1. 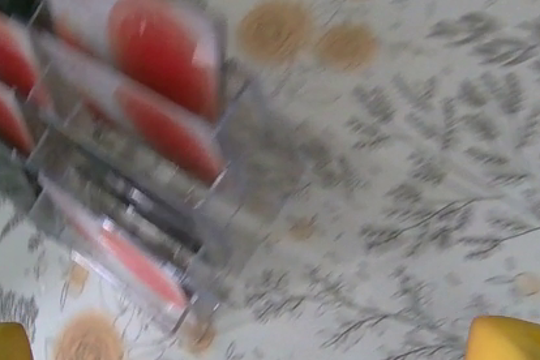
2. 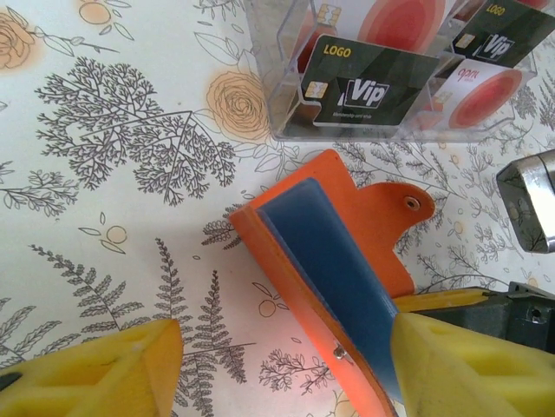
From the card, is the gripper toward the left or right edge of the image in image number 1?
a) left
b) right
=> b) right
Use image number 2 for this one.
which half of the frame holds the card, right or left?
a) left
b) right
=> b) right
